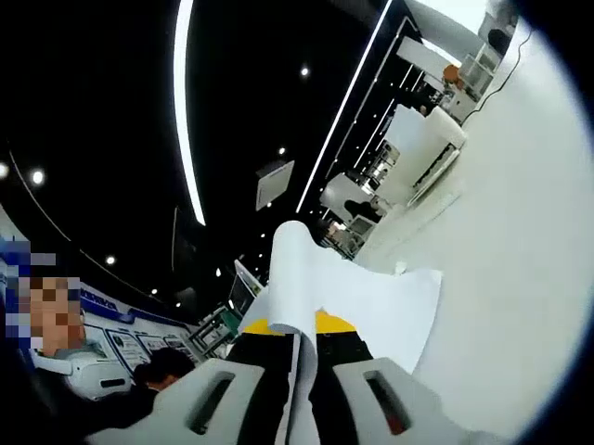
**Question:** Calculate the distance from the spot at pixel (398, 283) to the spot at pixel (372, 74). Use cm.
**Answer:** Close to 557.0 cm.

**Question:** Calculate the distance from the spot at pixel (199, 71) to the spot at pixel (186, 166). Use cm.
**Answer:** Close to 111.4 cm.

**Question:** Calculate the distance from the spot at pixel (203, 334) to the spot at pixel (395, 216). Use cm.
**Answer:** Close to 574.4 cm.

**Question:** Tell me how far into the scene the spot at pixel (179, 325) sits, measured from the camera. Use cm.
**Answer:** That's 407.5 cm.

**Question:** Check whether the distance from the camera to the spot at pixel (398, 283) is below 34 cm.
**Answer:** yes

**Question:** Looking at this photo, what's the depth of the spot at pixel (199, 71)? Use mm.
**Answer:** Estimated at 1427 mm.

